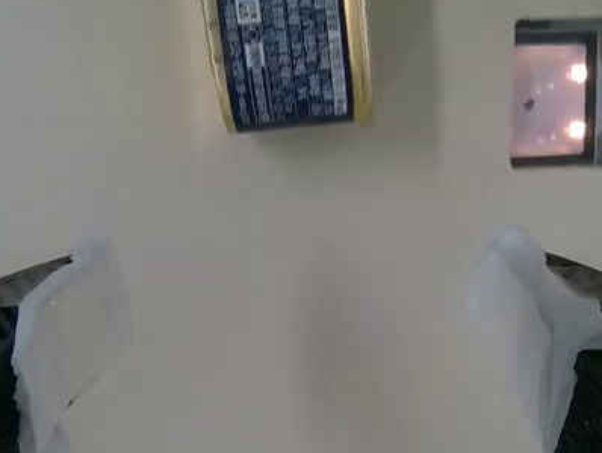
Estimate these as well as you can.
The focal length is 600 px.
Operator: For this photo, is the can near [285, 15] or the point at [533, 97] closer to the camera?
[A] the can near [285, 15]
[B] the point at [533, 97]
Robot: [A] the can near [285, 15]
Operator: Tell me how far into the scene the point at [176, 374] sits, measured from the camera.
[A] 10.1 inches
[B] 5.9 inches
Robot: [A] 10.1 inches
Operator: Between the point at [176, 374] and the can near [285, 15], what's the distance?
[A] 6.1 inches
[B] 12.7 inches
Robot: [A] 6.1 inches
Operator: Checking: how far is the point at [11, 156] from my camera right now?
[A] 9.3 inches
[B] 5.5 inches
[C] 3.2 inches
Robot: [A] 9.3 inches
Operator: Estimate the distance between the camera and the point at [475, 373].
[A] 10.6 inches
[B] 20.5 inches
Robot: [A] 10.6 inches
Operator: Work out how far the point at [543, 149] is from the camera's viewpoint.
[A] 4.7 inches
[B] 1.1 inches
[C] 2.2 inches
[D] 10.0 inches
Robot: [D] 10.0 inches
